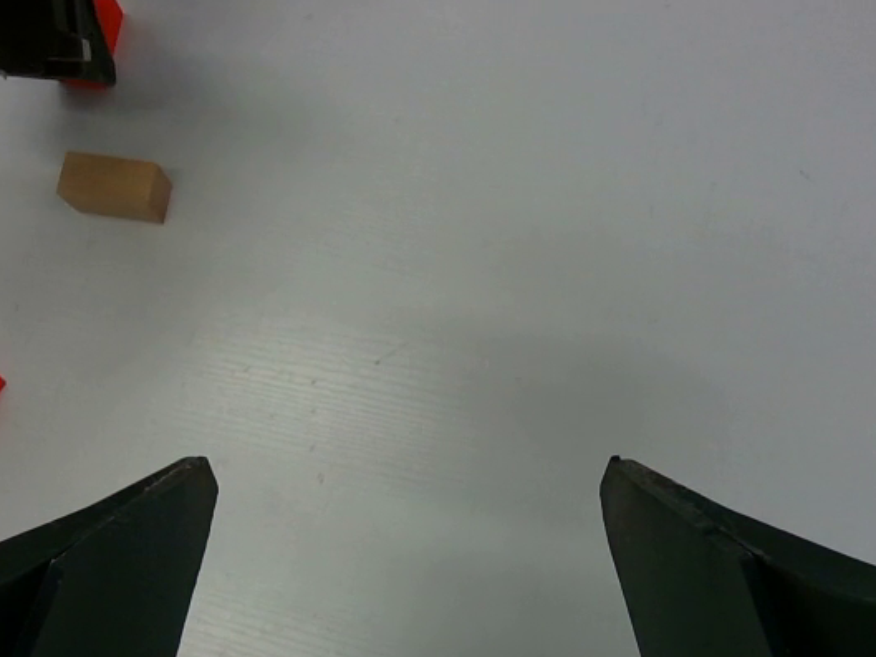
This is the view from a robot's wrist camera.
Q1. Turning the camera which way, right or left, would fail to move the tan block at (98, 184) toward the centre of the frame?
A. right B. left
A1. A

Q2. If only the right half of the picture were kept, would the tan block at (98, 184) be cropped out?
A. no B. yes
A2. B

